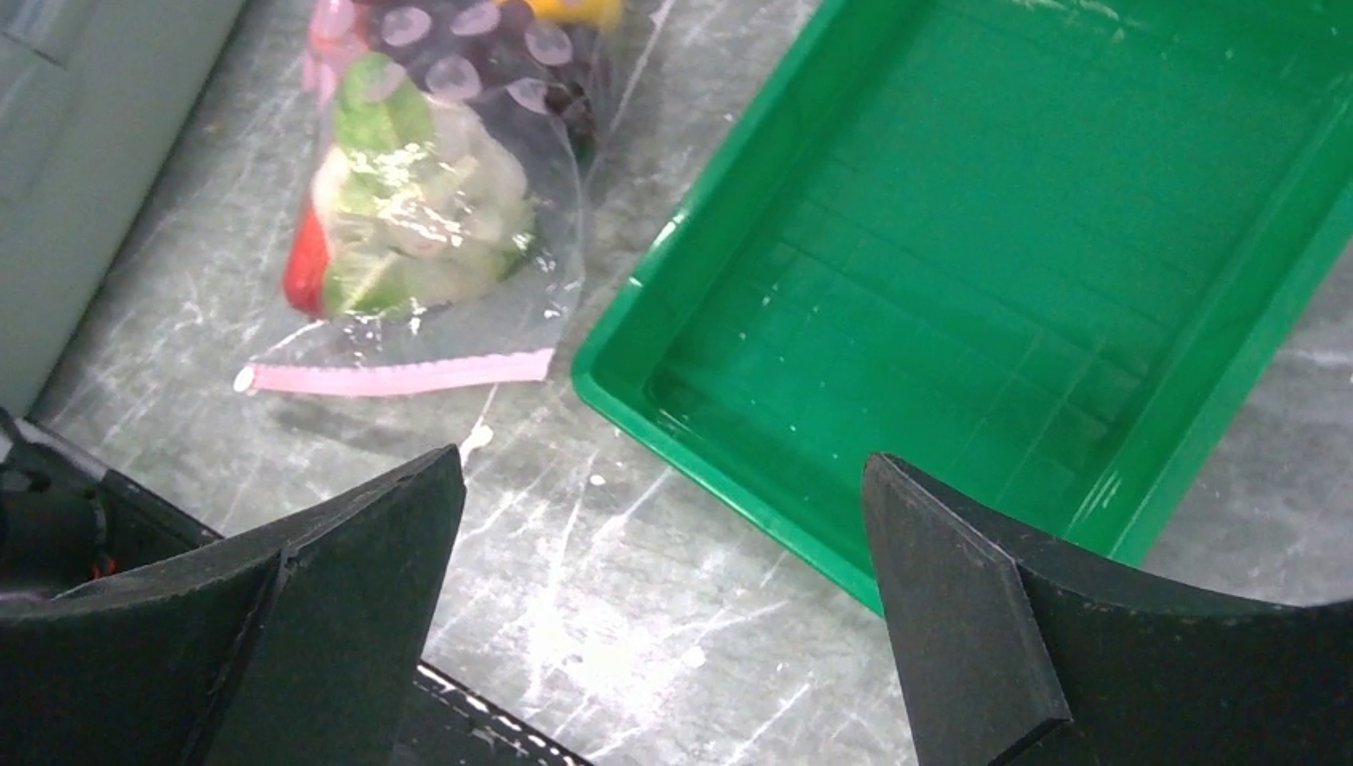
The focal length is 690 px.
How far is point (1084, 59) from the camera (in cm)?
36.7
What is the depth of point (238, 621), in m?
0.076
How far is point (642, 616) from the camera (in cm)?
36.6
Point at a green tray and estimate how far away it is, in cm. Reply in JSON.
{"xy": [997, 246], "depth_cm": 35.8}
